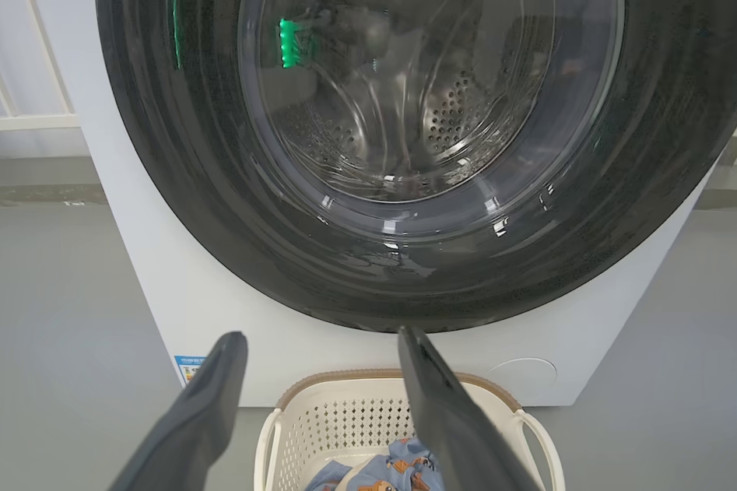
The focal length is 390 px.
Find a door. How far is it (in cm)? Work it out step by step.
Pixel: (615, 194)
Opposite edges: (145, 166), (710, 166)
Size in the image = 710 − 145 = 565 px
Real size ≈ 43.4 cm
Distance from the camera = focal length × real size / size in the image = 390 × 43.4 / 565 = 30.0 cm
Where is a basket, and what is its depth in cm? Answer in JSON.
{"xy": [342, 413], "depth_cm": 48.2}
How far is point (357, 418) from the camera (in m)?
0.489
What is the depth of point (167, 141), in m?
0.299
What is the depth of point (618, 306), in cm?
42.6
